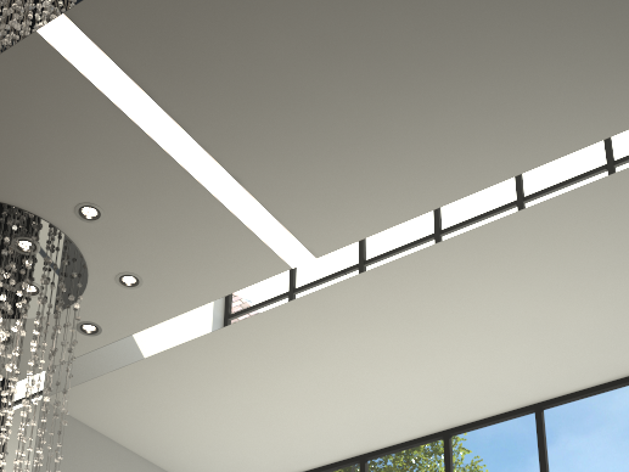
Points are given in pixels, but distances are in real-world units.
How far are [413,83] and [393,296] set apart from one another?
6.35ft

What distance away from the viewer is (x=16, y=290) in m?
7.42

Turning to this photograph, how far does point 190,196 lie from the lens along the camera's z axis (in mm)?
6909

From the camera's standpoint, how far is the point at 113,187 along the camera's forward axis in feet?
22.5

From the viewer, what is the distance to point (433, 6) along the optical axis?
580 centimetres

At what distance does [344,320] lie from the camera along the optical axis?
7.91 metres

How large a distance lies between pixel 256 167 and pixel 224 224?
0.57 meters

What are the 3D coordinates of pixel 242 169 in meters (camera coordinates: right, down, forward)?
(-0.44, -0.38, 6.72)

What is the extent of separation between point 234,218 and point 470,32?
198 centimetres

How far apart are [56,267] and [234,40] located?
2.18 m

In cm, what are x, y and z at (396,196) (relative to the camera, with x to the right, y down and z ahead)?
(51, -23, 688)

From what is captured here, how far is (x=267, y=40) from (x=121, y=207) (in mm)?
1635

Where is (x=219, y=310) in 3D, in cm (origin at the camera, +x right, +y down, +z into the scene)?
(-70, 54, 785)

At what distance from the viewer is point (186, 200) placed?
693 centimetres

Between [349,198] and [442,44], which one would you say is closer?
[442,44]

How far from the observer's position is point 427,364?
835 cm

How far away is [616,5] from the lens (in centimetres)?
577

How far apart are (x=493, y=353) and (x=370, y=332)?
1007 millimetres

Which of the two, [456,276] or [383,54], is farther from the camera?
[456,276]

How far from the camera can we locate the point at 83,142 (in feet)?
21.6

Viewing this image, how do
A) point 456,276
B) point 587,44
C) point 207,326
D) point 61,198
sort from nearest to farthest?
point 587,44, point 61,198, point 456,276, point 207,326

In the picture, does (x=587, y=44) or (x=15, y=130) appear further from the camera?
(x=15, y=130)

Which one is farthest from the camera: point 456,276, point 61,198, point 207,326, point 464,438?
point 464,438
